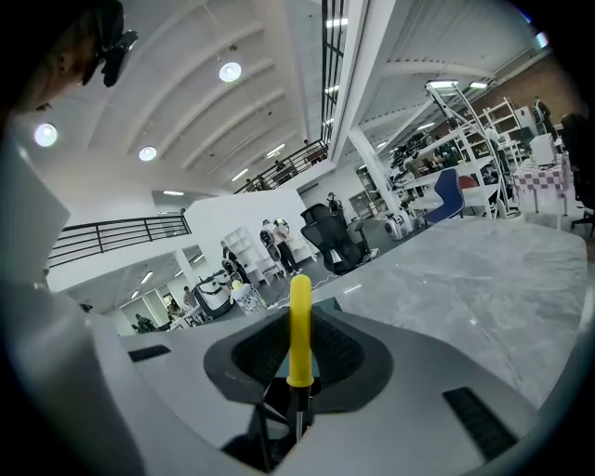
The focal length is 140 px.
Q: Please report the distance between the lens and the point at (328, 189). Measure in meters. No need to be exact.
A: Its depth is about 5.73 m.
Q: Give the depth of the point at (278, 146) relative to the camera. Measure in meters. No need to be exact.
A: Somewhere near 7.22 m.
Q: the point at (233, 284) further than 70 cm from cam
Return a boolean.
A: false
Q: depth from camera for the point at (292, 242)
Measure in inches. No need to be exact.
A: Estimated at 156 in.
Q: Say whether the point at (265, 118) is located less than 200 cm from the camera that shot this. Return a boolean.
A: false
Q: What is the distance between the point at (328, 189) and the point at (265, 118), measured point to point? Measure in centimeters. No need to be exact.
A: Just about 428 cm.
